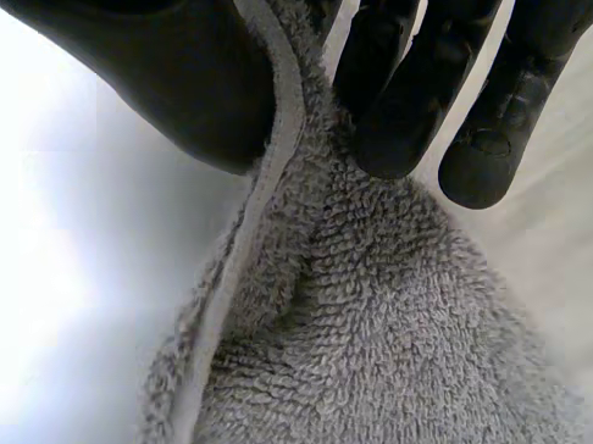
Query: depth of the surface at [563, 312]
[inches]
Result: 21.1 in
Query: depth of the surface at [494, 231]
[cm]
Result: 59.9 cm
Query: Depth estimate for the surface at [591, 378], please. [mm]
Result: 511 mm
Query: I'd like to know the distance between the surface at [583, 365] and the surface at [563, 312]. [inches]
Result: 2.3 in
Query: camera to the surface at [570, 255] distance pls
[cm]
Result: 53.4 cm
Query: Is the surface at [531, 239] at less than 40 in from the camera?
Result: yes
